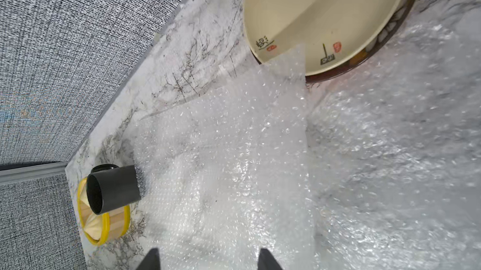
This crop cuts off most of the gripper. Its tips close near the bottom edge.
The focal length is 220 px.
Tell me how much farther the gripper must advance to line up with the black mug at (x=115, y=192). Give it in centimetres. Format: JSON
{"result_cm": 28.4}
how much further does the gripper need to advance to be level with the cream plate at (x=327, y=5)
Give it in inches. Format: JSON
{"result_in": 7.8}
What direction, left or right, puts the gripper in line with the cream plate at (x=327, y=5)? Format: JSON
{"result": "right"}
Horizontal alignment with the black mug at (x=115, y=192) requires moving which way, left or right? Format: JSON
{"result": "left"}
